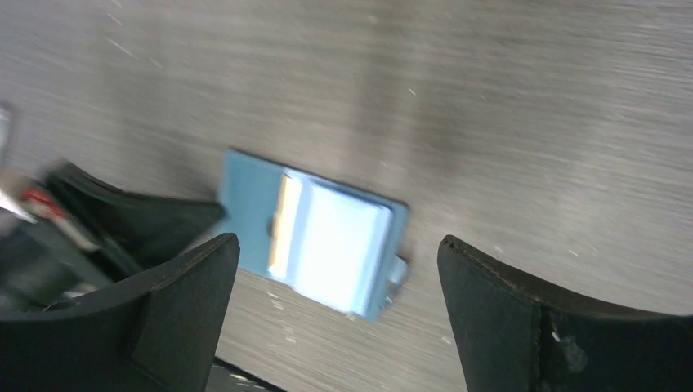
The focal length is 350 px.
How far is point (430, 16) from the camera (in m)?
0.221
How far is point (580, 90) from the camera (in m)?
0.203
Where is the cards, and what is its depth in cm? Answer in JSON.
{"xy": [335, 242], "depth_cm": 27.8}
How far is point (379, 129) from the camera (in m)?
0.251
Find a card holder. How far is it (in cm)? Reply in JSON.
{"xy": [245, 204], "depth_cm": 30.4}
